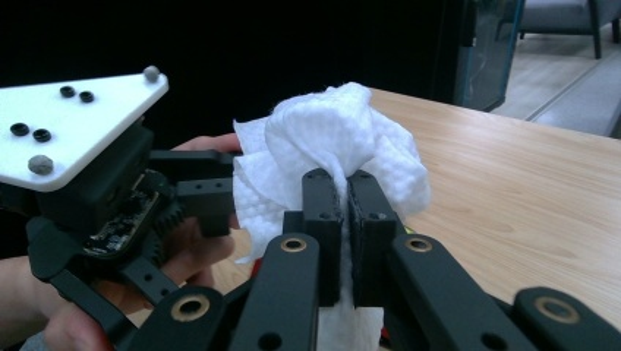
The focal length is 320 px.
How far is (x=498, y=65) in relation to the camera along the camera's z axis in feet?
5.519

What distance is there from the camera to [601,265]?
263mm

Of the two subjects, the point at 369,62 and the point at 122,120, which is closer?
the point at 122,120

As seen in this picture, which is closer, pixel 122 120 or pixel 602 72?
pixel 122 120

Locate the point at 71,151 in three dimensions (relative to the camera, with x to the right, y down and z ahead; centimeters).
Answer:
(-7.3, -0.7, 9.7)

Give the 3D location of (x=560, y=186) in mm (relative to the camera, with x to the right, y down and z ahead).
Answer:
(278, 12, 350)

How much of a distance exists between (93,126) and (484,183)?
38.5 cm

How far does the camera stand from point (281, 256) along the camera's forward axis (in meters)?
0.065

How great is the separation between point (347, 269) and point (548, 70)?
9.754ft

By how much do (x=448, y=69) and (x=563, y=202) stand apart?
1.206 m

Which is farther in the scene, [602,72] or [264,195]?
[602,72]

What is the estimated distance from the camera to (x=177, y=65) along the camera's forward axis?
3.357 feet

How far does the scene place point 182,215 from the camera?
0.529 feet

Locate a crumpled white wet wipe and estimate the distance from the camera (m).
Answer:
(330,146), 0.104 m

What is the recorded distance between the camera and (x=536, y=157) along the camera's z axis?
0.402 meters

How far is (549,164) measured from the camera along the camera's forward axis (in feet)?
1.263

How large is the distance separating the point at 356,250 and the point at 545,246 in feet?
0.958

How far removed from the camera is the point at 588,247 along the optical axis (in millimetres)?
279
